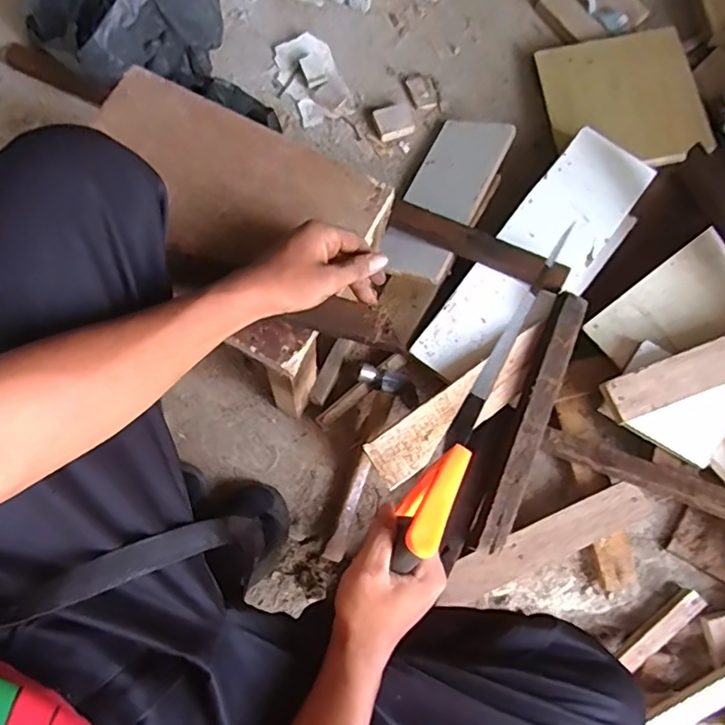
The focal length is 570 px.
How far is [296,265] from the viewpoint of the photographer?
480 mm

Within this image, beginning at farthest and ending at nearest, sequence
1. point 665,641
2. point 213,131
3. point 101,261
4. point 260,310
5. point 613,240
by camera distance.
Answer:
point 613,240 → point 665,641 → point 213,131 → point 260,310 → point 101,261

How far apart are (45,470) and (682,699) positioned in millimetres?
744

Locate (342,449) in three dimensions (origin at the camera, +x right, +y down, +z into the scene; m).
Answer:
(-0.029, 0.116, 0.730)

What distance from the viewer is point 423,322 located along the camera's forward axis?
746 mm

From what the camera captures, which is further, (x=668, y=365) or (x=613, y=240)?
(x=613, y=240)

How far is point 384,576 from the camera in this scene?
1.315 ft

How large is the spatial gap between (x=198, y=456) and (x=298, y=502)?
14.5cm

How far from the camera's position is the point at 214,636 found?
15.34 inches

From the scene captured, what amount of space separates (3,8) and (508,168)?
0.802 meters

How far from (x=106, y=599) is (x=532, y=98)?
88.7 cm

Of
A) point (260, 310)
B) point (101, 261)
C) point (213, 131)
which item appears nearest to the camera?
point (101, 261)

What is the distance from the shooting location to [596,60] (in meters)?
0.913

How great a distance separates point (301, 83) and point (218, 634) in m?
0.796

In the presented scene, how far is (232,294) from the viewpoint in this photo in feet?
1.466

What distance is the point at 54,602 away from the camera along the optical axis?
0.340m

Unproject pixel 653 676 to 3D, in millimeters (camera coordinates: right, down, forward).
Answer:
(353, 387, 693)

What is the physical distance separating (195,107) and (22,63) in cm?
47.8

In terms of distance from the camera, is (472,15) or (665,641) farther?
(472,15)

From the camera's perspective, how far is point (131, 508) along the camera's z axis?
427mm

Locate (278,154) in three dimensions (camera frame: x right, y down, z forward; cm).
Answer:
(-8.9, -21.0, 60.1)

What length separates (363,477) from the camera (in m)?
0.708

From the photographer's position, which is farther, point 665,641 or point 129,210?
point 665,641
